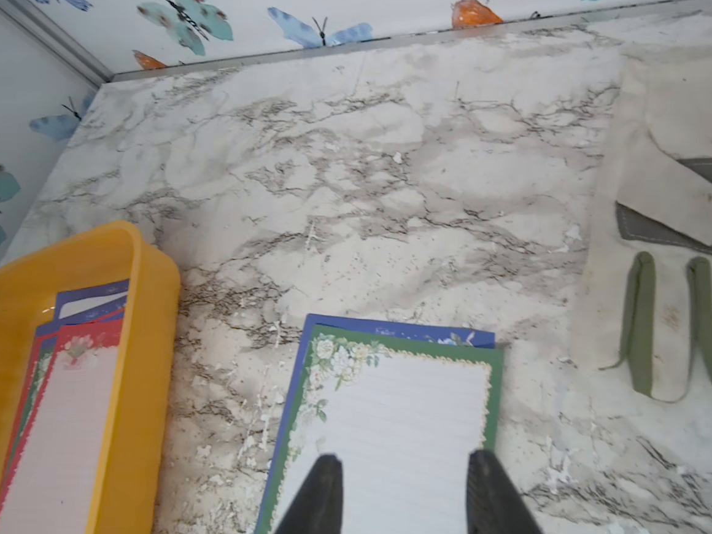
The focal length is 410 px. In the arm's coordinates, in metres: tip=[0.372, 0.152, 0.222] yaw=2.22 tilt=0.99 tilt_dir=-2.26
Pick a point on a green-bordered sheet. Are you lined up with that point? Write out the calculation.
Green-bordered sheet: pixel (396, 403)
Spot straight below the gripper: (502, 480)
Error right in the image ~ -0.075 m
Error up in the image ~ 0.049 m
Image right, in the arm's axes = (cos(yaw), sin(yaw)) = (cos(2.22), sin(2.22)) = (-0.605, 0.797)
Image up, in the arm's axes = (-sin(yaw), cos(yaw)) = (-0.797, -0.605)
Move = error right * image right + error up * image up = -0.075 * (-0.605, 0.797) + 0.049 * (-0.797, -0.605) = (0.006, -0.089) m
Goal = tip + move = (0.372, 0.152) + (0.006, -0.089) = (0.378, 0.063) m
Distance to move = sqrt(0.006**2 + (-0.089)**2) = 0.089 m
Lined up (within 0.02 m)? 0.089 >= 0.02, so no
